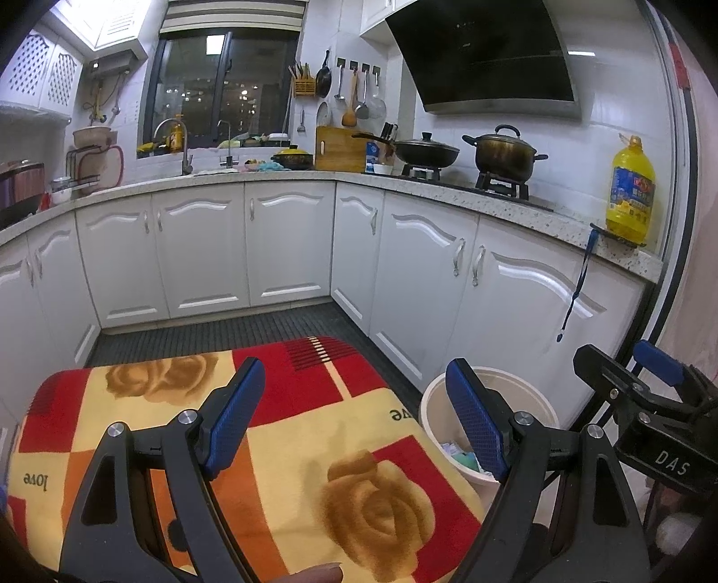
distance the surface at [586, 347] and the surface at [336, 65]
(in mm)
Roughly 1876 millimetres in a straight line.
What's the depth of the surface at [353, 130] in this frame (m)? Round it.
The surface at [353, 130] sits about 1.47 metres away.
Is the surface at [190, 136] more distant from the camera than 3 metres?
nope
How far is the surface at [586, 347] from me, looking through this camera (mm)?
109 millimetres.
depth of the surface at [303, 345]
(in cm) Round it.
Estimated at 42 centimetres.
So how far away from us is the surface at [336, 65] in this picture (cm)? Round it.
Somewhere near 128 centimetres.
